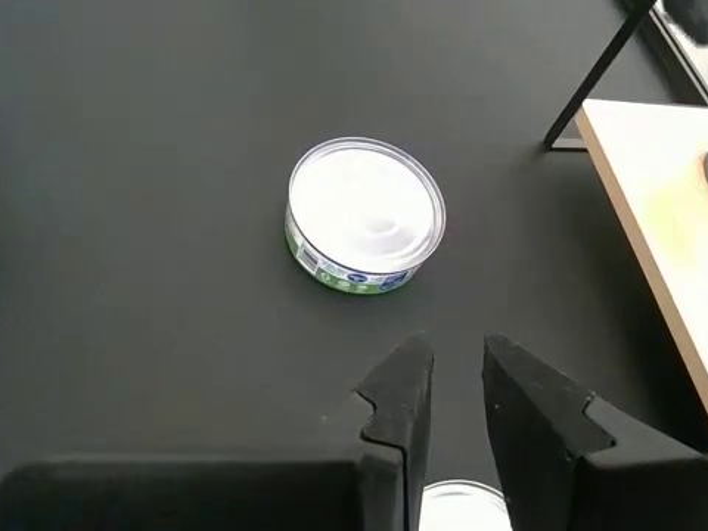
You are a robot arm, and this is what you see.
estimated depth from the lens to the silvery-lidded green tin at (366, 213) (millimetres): 251
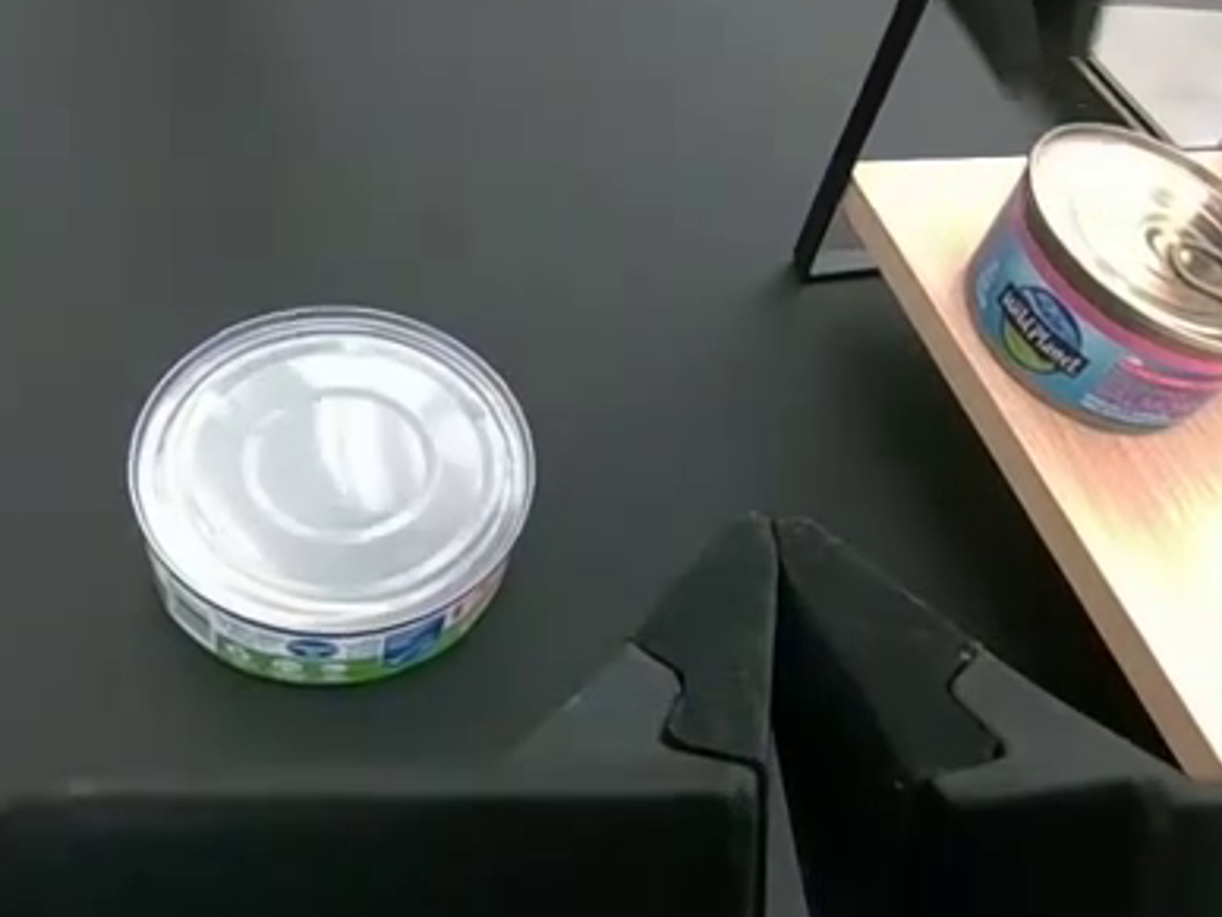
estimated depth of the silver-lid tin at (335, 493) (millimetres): 219
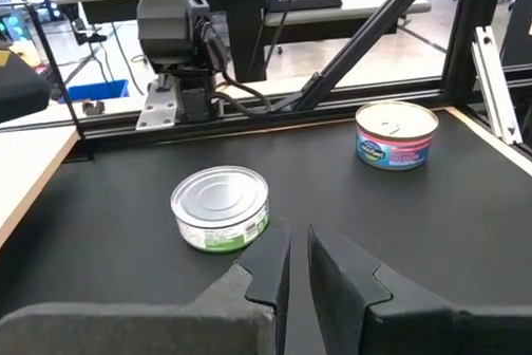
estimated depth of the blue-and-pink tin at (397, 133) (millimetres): 353
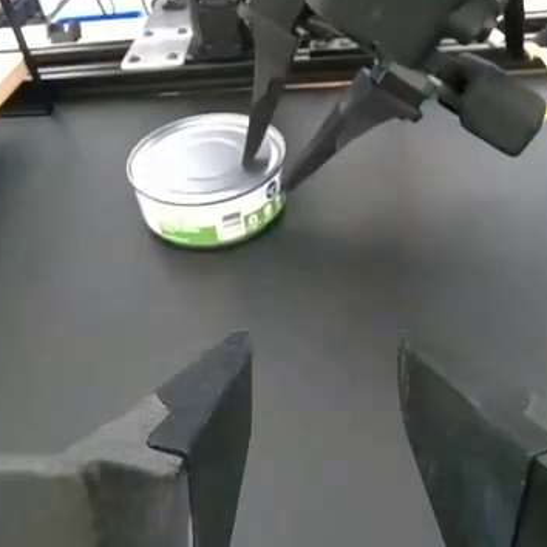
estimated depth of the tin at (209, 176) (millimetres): 256
